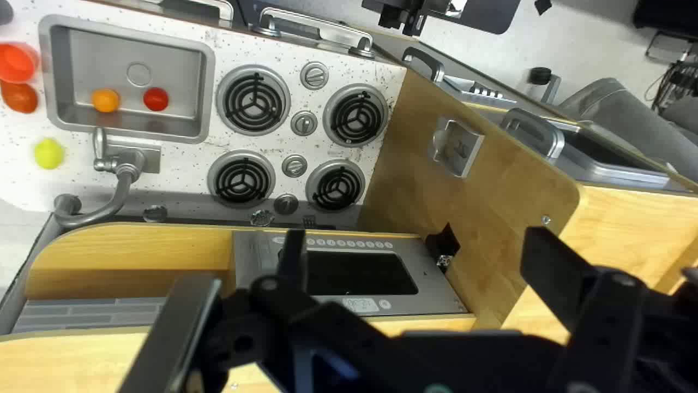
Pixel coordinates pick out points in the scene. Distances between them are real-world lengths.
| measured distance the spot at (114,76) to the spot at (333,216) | 50.0 cm. |
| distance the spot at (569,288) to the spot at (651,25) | 180.7 cm. |
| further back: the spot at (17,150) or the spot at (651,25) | The spot at (651,25). |
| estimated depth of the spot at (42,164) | 69.0 cm. |
